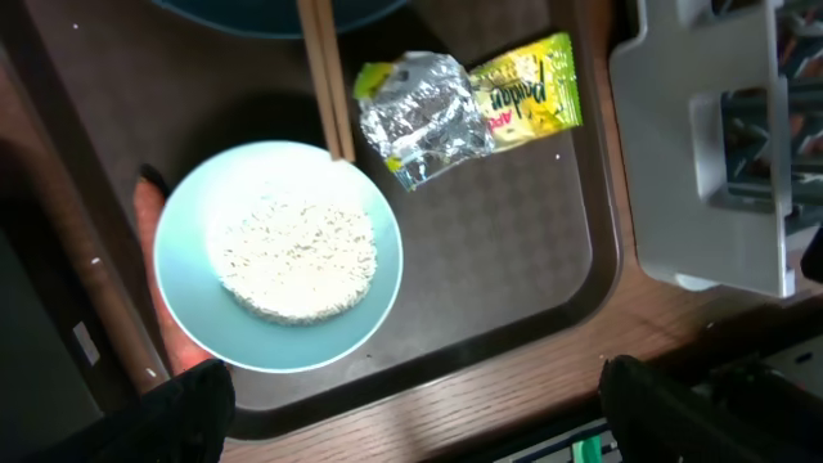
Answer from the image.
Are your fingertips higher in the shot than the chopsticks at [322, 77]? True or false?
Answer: False.
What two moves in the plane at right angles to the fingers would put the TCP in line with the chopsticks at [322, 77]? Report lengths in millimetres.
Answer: That's 39 millimeters left and 53 millimeters up.
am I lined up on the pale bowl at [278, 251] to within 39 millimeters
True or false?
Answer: false
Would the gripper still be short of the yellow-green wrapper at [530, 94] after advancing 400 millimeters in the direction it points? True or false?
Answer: false
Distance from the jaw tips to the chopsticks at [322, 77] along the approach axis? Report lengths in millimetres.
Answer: Roughly 120 millimeters.
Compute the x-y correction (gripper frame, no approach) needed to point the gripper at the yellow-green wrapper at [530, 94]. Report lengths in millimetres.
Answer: It's 71 millimeters right and 36 millimeters up in the gripper's frame.
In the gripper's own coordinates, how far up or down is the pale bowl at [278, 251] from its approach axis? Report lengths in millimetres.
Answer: The TCP, moving up or down in the gripper's own frame to center on the pale bowl at [278, 251], needs to go 42 millimeters down.
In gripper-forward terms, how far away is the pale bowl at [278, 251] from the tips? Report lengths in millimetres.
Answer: Roughly 138 millimeters ahead of the tips.
